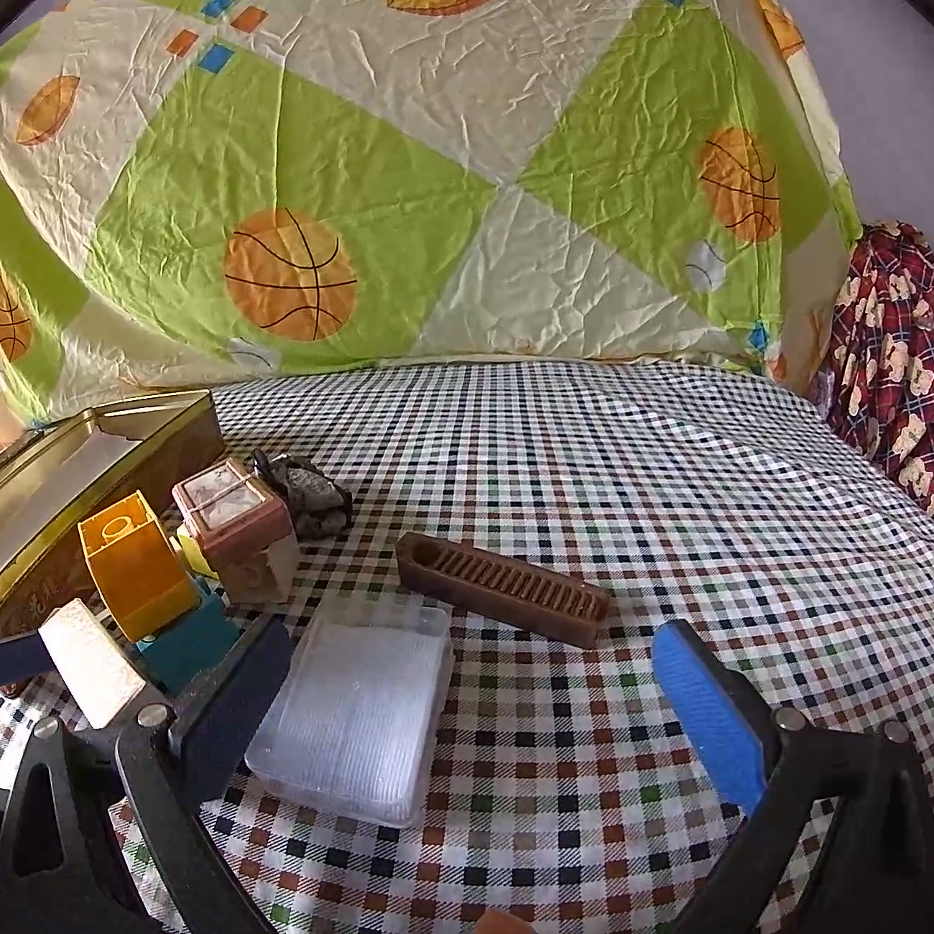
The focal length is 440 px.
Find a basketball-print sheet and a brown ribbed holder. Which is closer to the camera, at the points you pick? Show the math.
Basketball-print sheet: pixel (394, 214), depth ~ 38.8 cm
Brown ribbed holder: pixel (498, 585), depth ~ 18.3 cm
Depths: 18.3 < 38.8
Closer to the camera: brown ribbed holder
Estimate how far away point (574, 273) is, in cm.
43.6
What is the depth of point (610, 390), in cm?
41.9
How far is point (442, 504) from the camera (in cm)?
26.1
